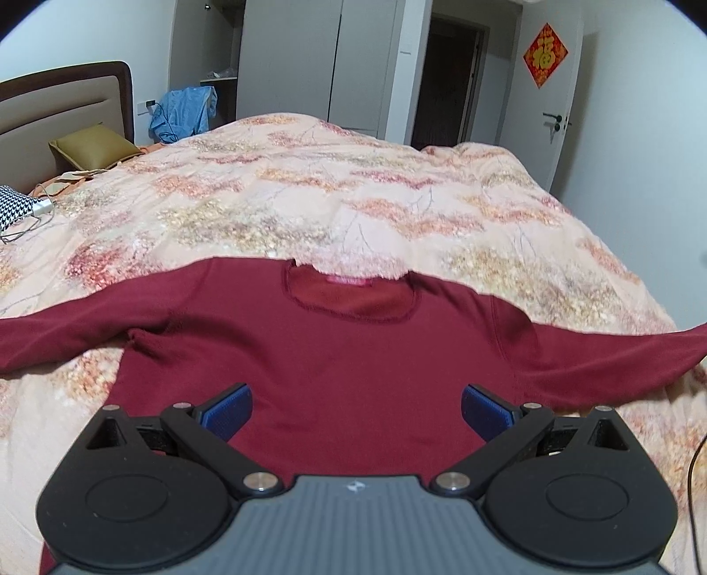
Is it the case that the spot at x=201, y=75 lies farther from the camera than the spot at x=611, y=314? Yes.
does the spot at x=177, y=147 sit further than 20 inches away from the lens Yes.
Could you estimate how far the spot at x=392, y=52 is from the camera? Use a full sentence. In camera coordinates, the spot at x=392, y=52 has a depth of 82 inches.
